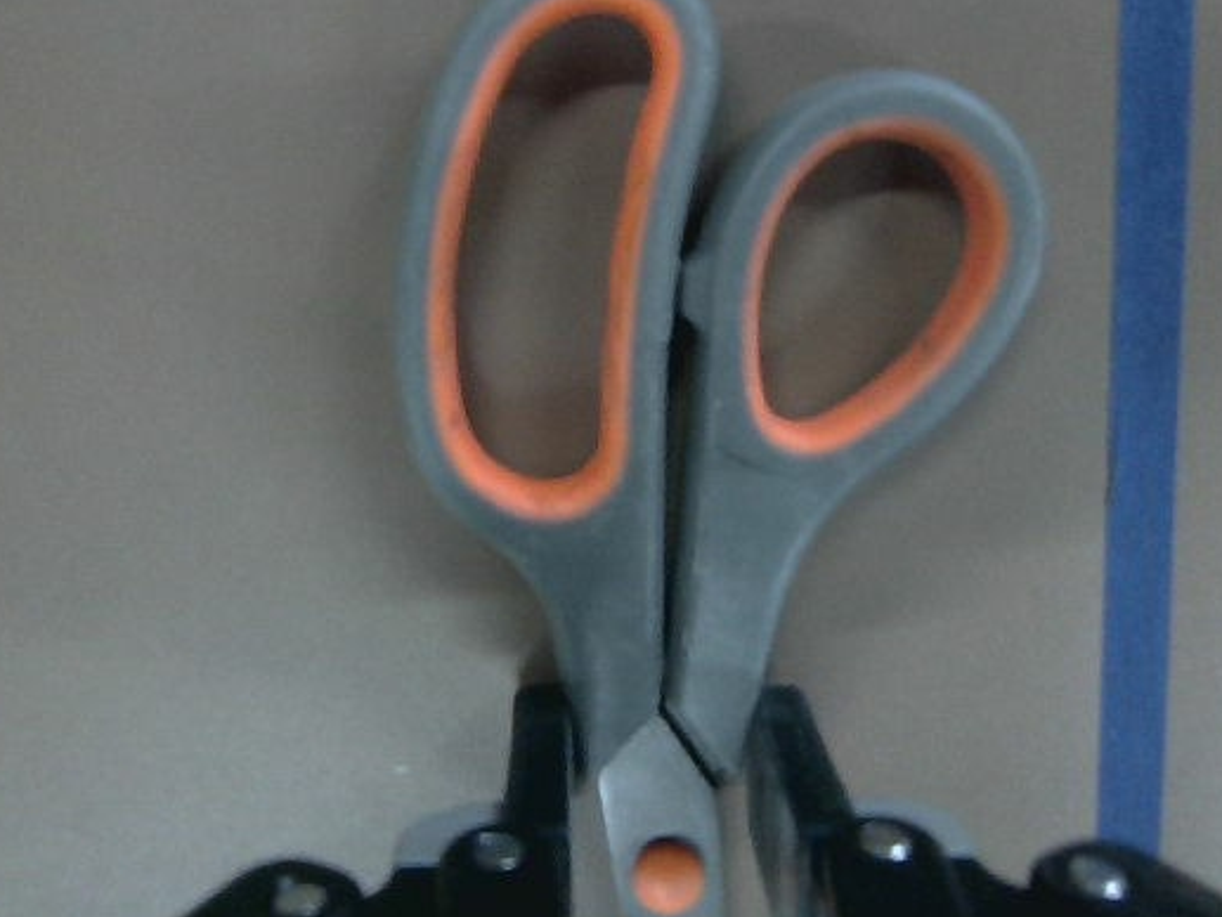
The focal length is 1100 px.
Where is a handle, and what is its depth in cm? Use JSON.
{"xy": [580, 532], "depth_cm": 13.9}
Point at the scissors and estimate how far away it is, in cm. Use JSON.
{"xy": [663, 662], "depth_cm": 14.6}
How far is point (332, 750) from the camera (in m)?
0.152
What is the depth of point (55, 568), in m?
0.144
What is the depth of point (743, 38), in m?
0.137
